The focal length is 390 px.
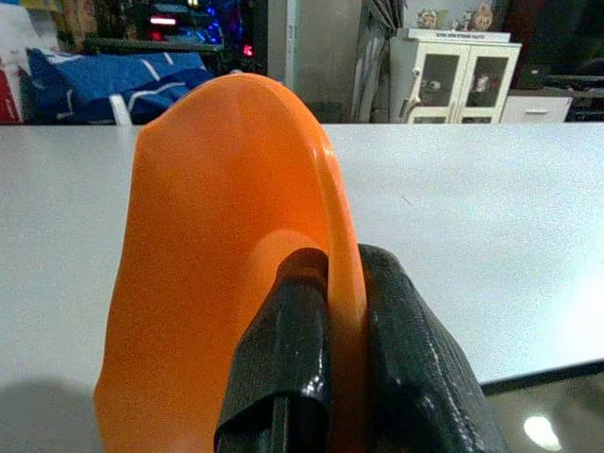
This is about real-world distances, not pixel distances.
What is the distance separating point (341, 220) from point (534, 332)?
29.6cm

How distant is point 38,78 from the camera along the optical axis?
762mm

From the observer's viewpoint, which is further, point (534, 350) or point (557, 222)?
point (557, 222)

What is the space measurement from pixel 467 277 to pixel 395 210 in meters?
0.145

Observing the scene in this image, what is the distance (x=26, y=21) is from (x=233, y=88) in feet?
3.278

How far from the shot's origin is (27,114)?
2.539 ft

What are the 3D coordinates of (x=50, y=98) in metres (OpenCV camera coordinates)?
(-0.514, -0.255, 0.768)

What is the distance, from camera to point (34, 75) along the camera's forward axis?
2.498 feet

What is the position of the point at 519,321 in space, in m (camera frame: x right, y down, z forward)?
(0.171, 0.077, 0.308)

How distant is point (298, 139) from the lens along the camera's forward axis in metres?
0.087

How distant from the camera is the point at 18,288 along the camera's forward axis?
30.2cm

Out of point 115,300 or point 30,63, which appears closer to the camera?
point 115,300

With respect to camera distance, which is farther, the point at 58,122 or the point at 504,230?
the point at 58,122

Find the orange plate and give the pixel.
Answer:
[227, 256]

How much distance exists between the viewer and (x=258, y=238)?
148 millimetres

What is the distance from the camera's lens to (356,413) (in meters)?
0.061

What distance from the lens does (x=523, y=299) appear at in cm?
33.2

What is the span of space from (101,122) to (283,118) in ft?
2.673
